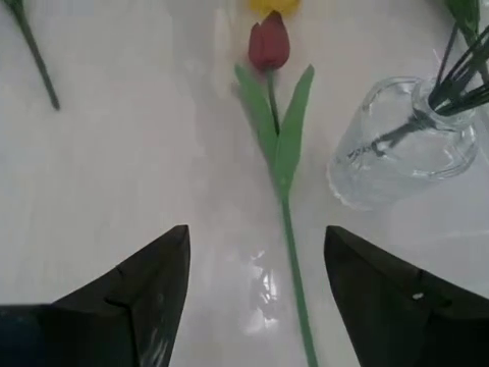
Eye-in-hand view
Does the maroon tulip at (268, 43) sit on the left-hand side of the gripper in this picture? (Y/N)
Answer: N
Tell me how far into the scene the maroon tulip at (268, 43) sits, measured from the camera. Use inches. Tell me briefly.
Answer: Estimated at 10.6 in.
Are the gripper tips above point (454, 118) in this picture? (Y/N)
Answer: N.
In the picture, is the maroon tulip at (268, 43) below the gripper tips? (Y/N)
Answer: N.
